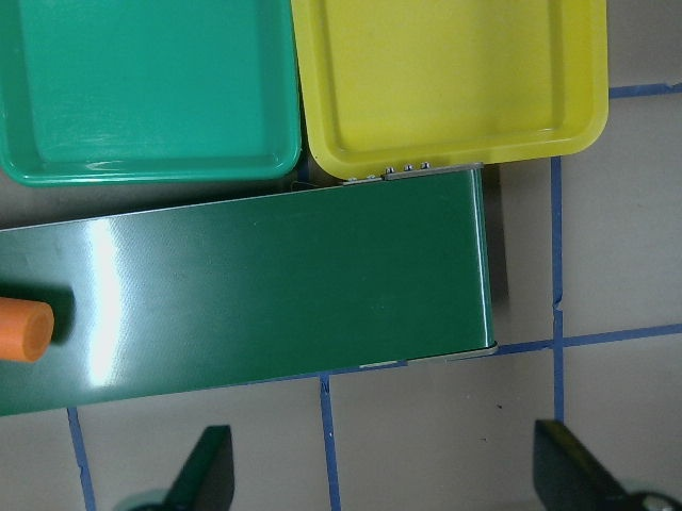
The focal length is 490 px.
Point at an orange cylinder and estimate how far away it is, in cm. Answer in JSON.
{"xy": [27, 322], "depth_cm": 35.9}
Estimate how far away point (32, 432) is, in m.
0.475
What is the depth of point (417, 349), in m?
0.412
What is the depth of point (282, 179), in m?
0.452
